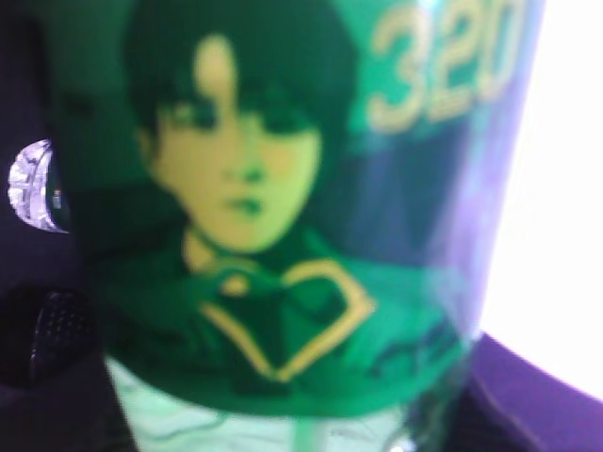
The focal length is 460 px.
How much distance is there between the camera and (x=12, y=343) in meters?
0.202

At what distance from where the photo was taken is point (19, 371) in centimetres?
20.4

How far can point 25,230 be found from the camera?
0.694 feet

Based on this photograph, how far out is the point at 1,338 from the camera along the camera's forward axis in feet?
0.645

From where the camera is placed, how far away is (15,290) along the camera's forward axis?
20.4 cm

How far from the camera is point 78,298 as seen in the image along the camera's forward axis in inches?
9.63

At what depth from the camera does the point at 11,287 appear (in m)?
0.203
